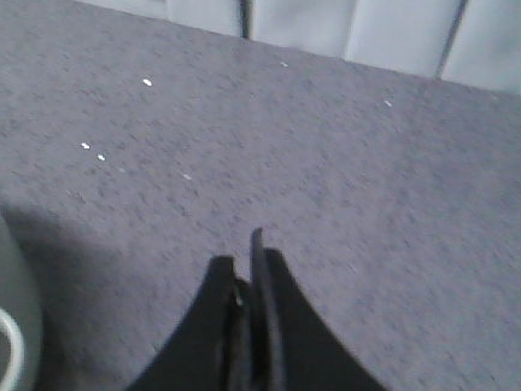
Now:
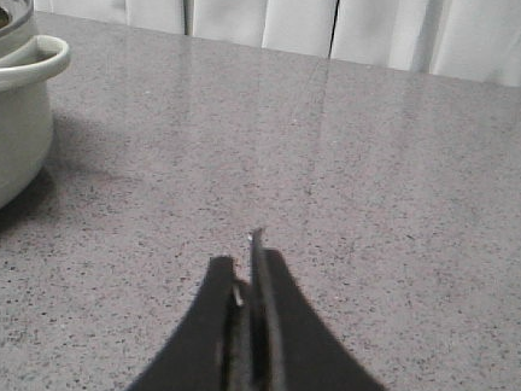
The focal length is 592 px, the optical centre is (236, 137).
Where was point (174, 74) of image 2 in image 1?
[229, 132]
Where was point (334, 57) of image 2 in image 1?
[446, 77]
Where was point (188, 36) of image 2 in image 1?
[245, 39]
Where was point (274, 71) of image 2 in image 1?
[363, 117]
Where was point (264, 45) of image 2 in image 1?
[348, 56]
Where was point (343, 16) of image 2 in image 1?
[465, 31]
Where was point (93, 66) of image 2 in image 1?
[124, 123]
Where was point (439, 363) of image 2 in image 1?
out of view
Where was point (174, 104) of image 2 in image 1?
[229, 206]
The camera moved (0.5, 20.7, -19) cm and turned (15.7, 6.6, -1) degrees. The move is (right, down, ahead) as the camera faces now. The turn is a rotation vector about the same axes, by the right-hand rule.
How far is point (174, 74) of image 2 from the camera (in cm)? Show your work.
Match in image 1: (229, 132)
Lens distortion: small
Without the rotation = (229, 132) rotated by (-15.7, -6.6, 1) degrees = (157, 298)
Parallax in y = 298 - 74 = 224 px
Pixels from centre = 298 - 137 = 161 px
Depth = (focal length * move down - pixels from centre * move ahead) / parallax = (592 * 20.7 - 161 * (-19)) / 224 = (12254.4 - (-3059)) / 224 = 15313.4 / 224 = 68.4 cm
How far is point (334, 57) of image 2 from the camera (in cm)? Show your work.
Match in image 1: (446, 77)
Lens distortion: small
Without the rotation = (446, 77) rotated by (-15.7, -6.6, 1) degrees = (373, 243)
Parallax in y = 243 - 57 = 186 px
Pixels from centre = 243 - 137 = 106 px
Depth = (focal length * move down - pixels from centre * move ahead) / parallax = (592 * 20.7 - 106 * (-19)) / 186 = (12254.4 - (-2014)) / 186 = 14268.4 / 186 = 76.7 cm
